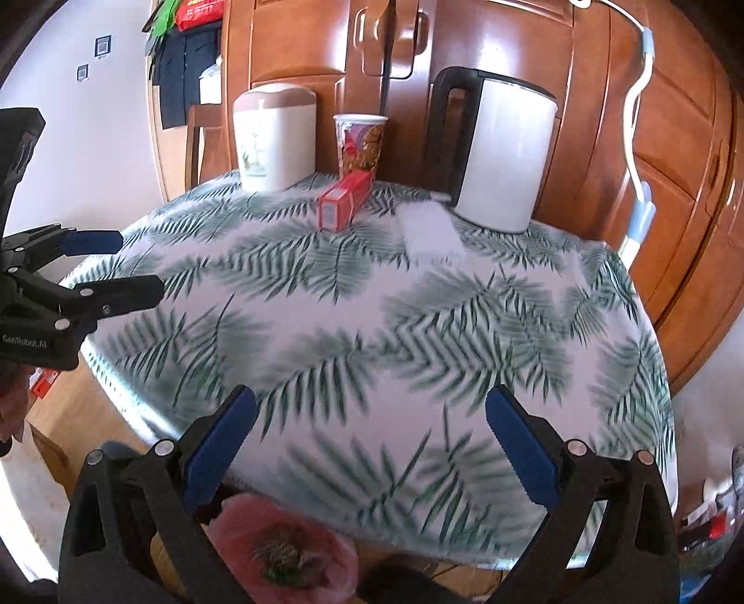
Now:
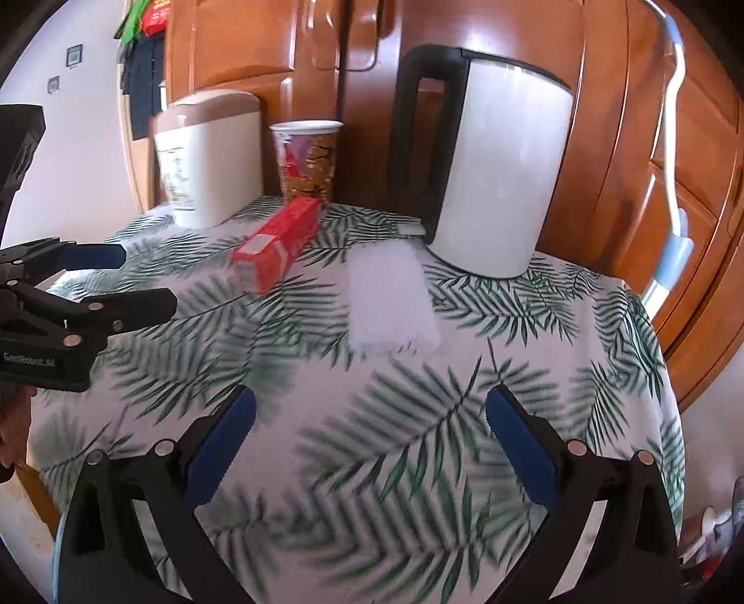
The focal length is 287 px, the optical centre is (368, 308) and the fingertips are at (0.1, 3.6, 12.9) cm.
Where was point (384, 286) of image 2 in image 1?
[426, 226]
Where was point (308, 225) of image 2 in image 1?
[365, 189]
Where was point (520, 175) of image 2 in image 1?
[518, 162]
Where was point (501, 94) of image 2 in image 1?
[504, 104]
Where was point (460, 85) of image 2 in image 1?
[476, 96]
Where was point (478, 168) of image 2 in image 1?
[489, 155]
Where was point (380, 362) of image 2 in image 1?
[428, 267]
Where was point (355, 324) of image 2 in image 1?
[410, 244]
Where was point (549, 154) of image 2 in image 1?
[539, 148]
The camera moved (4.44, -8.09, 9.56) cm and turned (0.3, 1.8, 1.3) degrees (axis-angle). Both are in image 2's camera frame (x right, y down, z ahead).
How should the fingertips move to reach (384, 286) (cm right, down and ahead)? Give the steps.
In image 1: (426, 226)
Lens distortion: too large to triangulate
Depth by eye ≈ 24.4 cm
Right of the camera = (x - centre x) · depth / focal length = (384 - 368) · 24.4 / 287 = 1.4 cm
Down from the camera = (y - centre y) · depth / focal length = (286 - 308) · 24.4 / 287 = -1.9 cm
Offset = (right, down, depth) - fingertips = (1.4, -1.9, 24.4) - (0.1, 3.6, 12.9) = (1.3, -5.5, 11.5) cm
Would the fingertips close on that exact spot? no
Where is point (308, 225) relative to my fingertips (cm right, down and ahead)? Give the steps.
In image 1: (365, 189)
Lens distortion: small
With the camera's turn undone = (365, 189) rotated by (-0.3, -1.8, -1.3) degrees = (353, 191)
Shift in x = 353 - 308 = 45 px
Pixels from centre = 353 - 368 = -15 px
Depth = (focal length · move right - pixels from centre · move ahead) / shift = (287 · 4.44 - (-15) · 9.56) / 45 = (1274.28 - (-143.4)) / 45 = 1417.68 / 45 = 31.5 cm
Right of the camera ≈ -6.8 cm
Down from the camera ≈ -9.6 cm
Offset = (right, down, depth) - fingertips = (-6.8, -9.6, 31.5) - (0.1, 3.6, 12.9) = (-6.9, -13.2, 18.6) cm
Would the fingertips close on that exact spot? no
